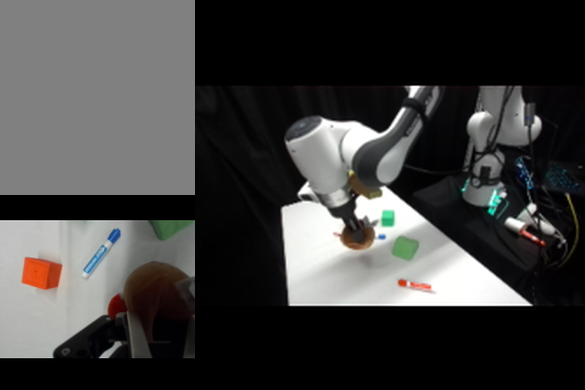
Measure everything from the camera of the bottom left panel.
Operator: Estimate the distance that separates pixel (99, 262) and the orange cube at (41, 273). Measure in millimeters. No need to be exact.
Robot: 123 mm
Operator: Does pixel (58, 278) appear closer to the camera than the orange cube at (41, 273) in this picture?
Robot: no
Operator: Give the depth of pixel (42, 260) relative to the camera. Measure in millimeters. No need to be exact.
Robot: 304 mm
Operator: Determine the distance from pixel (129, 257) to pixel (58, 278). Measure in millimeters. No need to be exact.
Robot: 172 mm
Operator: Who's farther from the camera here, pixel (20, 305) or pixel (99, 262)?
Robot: pixel (20, 305)
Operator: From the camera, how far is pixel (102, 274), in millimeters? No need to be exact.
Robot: 301 mm
